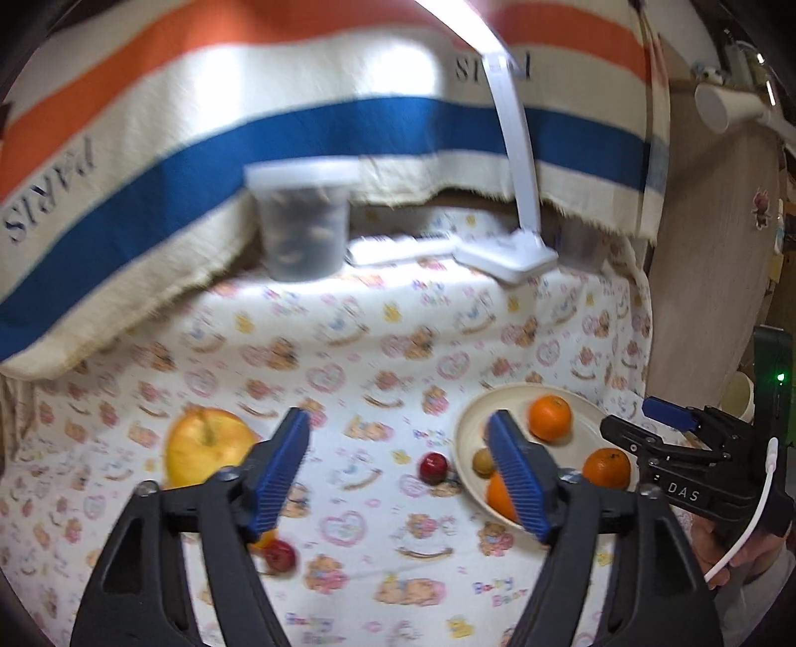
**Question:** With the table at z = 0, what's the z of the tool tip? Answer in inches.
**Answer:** The drop is 5.5 in.

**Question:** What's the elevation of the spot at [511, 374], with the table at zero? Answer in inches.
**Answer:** It's 1.2 in up.

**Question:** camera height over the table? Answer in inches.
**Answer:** The camera is at 9.2 in.

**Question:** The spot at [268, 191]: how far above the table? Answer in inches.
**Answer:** Its height is 9.0 in.

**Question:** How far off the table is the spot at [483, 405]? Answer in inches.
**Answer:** It's 0.8 in up.

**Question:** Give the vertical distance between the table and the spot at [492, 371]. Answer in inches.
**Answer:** It's 1.5 in up.

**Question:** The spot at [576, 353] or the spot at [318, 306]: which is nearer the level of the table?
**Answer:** It's the spot at [576, 353].

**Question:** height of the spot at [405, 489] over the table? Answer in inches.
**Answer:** Its height is 0.0 in.

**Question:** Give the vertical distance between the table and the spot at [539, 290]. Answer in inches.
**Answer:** It's 5.2 in up.

